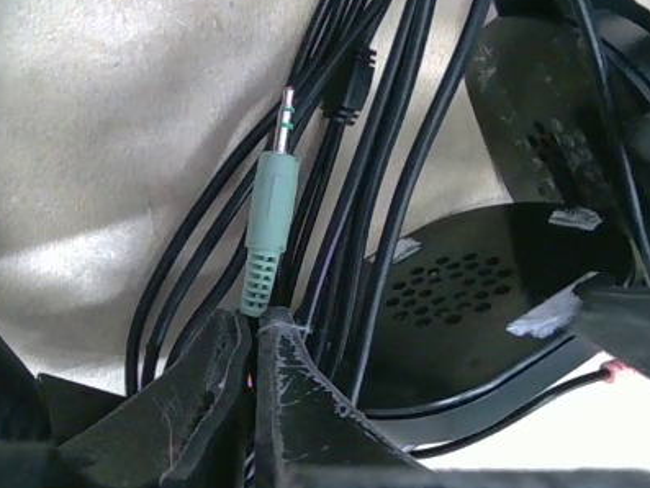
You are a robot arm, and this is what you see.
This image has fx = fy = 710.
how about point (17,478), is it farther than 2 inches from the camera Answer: Nope
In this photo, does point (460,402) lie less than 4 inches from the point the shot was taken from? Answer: Nope
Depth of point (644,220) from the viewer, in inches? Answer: 6.6 inches
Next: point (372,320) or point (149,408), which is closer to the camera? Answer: Point (149,408)
